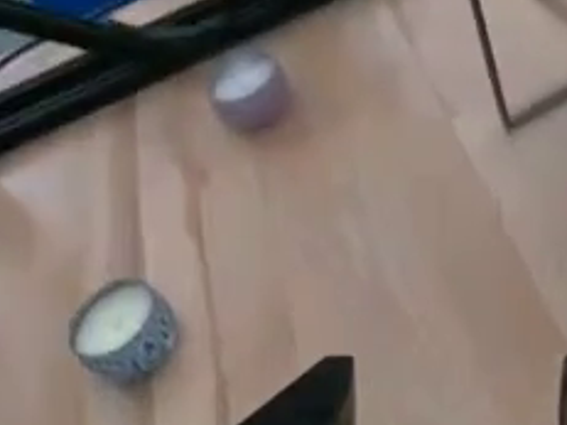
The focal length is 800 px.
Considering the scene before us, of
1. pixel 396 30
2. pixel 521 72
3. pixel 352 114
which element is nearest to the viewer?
pixel 521 72

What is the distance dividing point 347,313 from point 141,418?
137 millimetres

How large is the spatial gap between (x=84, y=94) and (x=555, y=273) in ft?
1.548

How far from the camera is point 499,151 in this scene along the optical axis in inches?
19.80

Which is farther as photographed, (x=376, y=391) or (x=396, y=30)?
(x=396, y=30)

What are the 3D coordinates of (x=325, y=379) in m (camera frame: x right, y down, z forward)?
(0.005, 0.020, 0.097)

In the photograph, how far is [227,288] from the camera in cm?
52.2

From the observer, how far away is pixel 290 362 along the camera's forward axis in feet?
1.508

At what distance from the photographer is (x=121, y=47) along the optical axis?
71.0cm

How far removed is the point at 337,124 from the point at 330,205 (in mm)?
81

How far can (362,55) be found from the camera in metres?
0.635

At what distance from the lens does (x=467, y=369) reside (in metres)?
0.407

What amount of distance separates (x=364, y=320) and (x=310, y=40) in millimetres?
303

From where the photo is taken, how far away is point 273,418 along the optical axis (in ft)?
0.274

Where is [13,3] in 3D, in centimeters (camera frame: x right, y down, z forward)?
(-21.3, -16.7, 67.6)

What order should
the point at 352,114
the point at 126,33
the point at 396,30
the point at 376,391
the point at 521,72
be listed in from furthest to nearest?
the point at 126,33
the point at 396,30
the point at 352,114
the point at 521,72
the point at 376,391

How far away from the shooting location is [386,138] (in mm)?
556

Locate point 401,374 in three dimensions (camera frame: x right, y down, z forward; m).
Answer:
(0.064, 0.087, 0.422)

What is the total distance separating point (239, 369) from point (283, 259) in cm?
8.2

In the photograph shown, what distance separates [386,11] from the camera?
661 millimetres

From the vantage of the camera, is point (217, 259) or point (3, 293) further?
point (3, 293)

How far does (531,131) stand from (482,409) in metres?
0.198

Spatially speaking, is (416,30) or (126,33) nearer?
(416,30)
